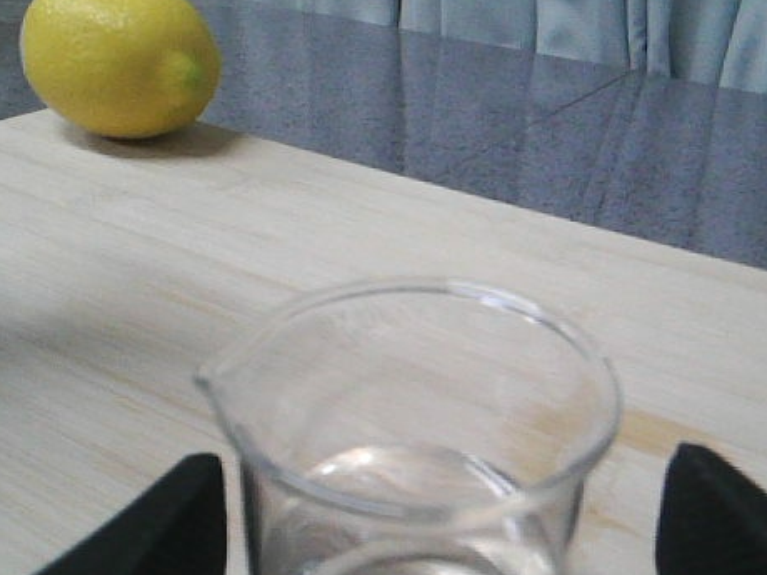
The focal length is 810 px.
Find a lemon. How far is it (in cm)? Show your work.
Position in the image: (120, 55)
Edge pixels: (22, 55), (219, 55)
Size in pixels = 219 - 22 = 197 px
Physical size: about 7.5 cm
Depth = focal length * physical size / size in pixels = 810 * 7.5 / 197 = 30.8 cm
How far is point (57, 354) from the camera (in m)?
0.200
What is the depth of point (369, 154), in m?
0.397
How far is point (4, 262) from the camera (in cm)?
24.1
